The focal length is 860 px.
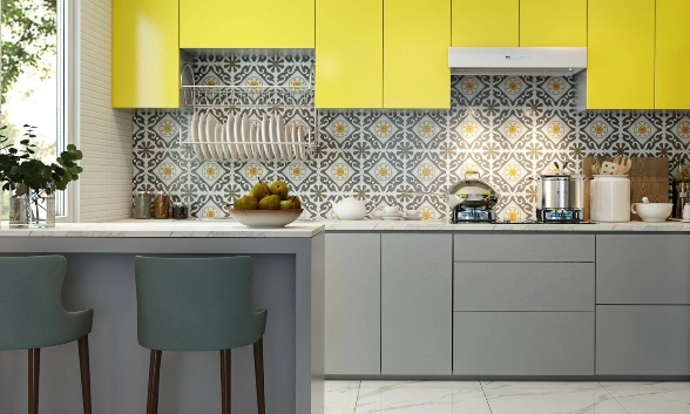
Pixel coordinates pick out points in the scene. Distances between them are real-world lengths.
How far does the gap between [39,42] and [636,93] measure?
3201 mm

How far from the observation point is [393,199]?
526cm

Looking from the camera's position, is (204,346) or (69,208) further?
(69,208)

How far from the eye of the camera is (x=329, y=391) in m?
4.54

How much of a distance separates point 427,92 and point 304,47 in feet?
2.46

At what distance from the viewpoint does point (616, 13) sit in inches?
190

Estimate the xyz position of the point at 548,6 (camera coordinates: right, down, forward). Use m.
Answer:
(1.17, -1.15, 4.86)

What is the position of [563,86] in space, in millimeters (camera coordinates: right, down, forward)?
(1336, -738, 5170)

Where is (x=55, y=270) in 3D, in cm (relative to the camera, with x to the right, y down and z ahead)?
(-95, 21, 293)

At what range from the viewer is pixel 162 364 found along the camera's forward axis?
328 cm

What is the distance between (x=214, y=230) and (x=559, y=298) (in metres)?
2.25

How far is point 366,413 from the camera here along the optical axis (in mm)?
4087

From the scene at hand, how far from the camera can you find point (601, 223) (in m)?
4.70

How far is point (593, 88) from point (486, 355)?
5.36ft

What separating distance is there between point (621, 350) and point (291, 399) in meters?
2.21

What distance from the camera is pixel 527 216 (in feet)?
17.1

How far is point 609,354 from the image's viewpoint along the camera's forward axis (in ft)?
15.2

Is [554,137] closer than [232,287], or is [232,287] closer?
[232,287]

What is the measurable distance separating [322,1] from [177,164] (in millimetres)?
1339

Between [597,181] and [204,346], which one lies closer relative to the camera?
[204,346]

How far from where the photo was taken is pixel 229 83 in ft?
17.4
